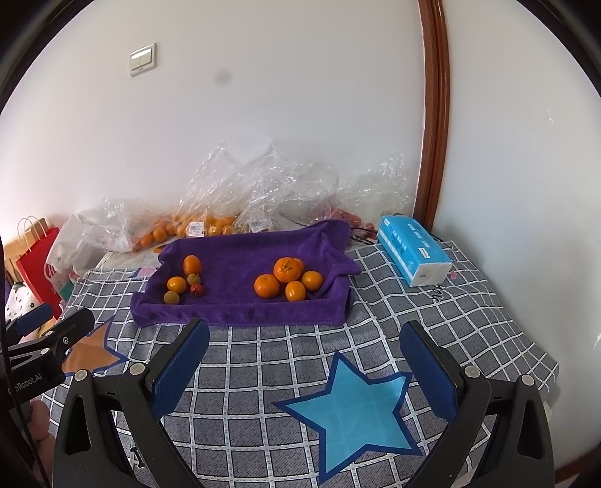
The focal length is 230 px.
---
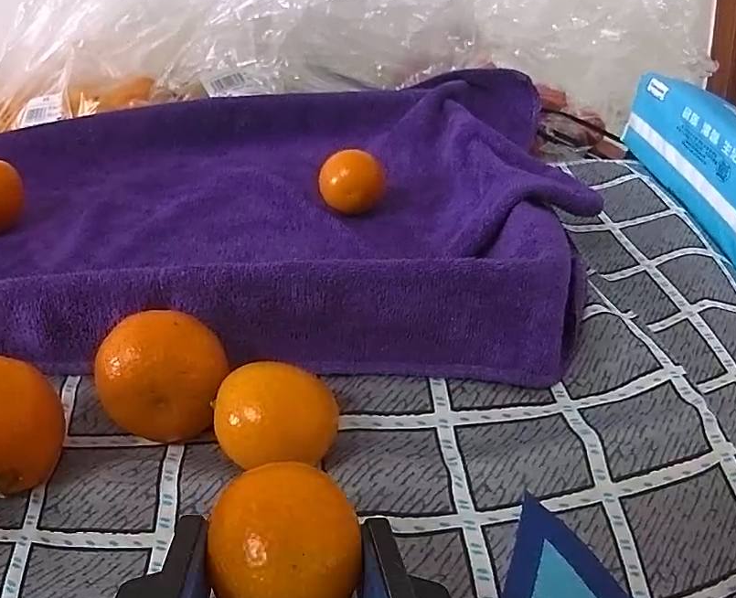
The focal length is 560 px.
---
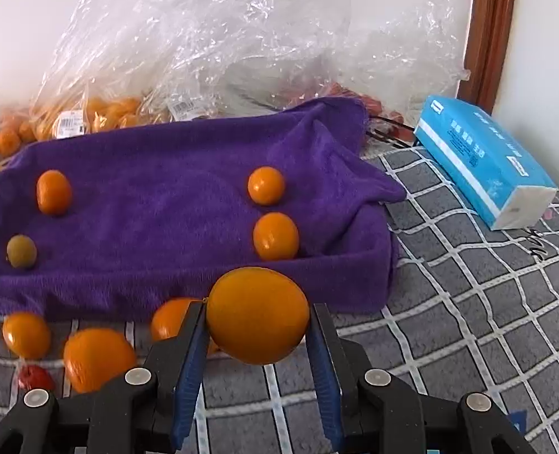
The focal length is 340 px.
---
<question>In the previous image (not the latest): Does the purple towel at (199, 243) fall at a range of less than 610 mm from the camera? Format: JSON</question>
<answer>{"estimate": true}</answer>
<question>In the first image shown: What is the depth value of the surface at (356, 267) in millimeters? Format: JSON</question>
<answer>{"estimate_mm": 380}</answer>
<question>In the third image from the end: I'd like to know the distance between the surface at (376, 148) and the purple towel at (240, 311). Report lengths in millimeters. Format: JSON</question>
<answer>{"estimate_mm": 531}</answer>
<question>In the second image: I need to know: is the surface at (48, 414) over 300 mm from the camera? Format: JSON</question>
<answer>{"estimate": false}</answer>
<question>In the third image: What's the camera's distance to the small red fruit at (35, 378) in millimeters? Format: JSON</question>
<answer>{"estimate_mm": 148}</answer>
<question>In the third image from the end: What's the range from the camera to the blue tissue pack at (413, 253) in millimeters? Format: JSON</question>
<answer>{"estimate_mm": 363}</answer>
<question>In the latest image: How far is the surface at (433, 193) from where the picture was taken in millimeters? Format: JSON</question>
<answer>{"estimate_mm": 299}</answer>
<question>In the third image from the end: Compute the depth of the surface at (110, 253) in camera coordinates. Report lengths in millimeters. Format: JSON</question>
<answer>{"estimate_mm": 480}</answer>
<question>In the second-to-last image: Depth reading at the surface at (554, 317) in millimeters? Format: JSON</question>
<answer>{"estimate_mm": 177}</answer>
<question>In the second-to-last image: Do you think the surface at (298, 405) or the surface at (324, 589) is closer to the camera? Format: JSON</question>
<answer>{"estimate": "surface at (324, 589)"}</answer>
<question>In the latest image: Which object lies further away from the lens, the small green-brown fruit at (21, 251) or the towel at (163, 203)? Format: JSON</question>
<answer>{"estimate": "towel"}</answer>
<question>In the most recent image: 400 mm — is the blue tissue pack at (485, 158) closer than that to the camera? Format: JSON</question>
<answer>{"estimate": true}</answer>
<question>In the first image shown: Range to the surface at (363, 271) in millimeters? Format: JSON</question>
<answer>{"estimate_mm": 420}</answer>
